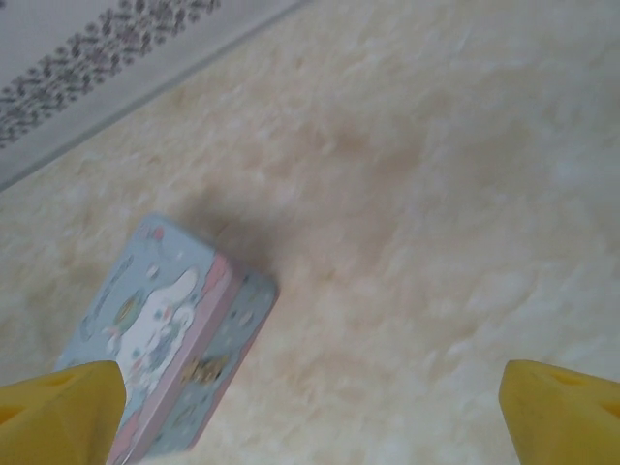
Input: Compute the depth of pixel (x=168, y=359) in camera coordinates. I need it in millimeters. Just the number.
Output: 282
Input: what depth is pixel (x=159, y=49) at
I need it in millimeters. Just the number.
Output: 529
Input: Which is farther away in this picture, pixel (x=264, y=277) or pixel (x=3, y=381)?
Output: pixel (x=3, y=381)
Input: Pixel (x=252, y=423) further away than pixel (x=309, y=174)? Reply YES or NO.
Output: NO
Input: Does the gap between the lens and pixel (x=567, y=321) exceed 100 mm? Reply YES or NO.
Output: YES
